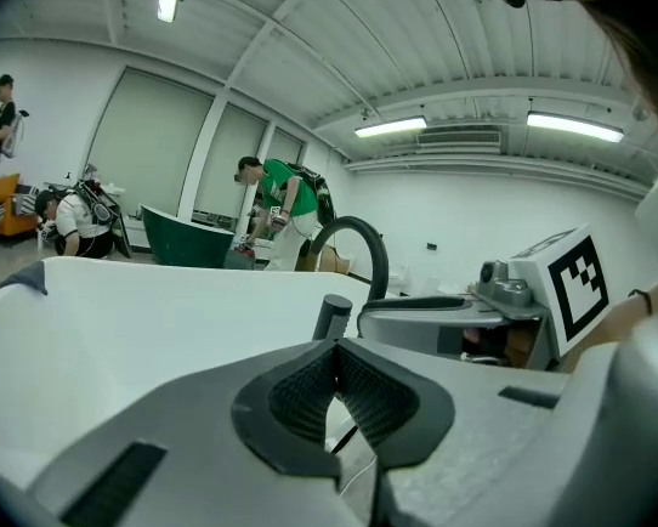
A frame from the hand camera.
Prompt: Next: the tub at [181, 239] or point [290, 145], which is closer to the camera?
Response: the tub at [181, 239]

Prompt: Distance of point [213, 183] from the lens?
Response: 2.50 metres

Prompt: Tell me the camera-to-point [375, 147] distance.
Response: 3.42 metres

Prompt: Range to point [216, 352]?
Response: 0.37 metres

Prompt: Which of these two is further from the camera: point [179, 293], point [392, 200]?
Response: point [392, 200]

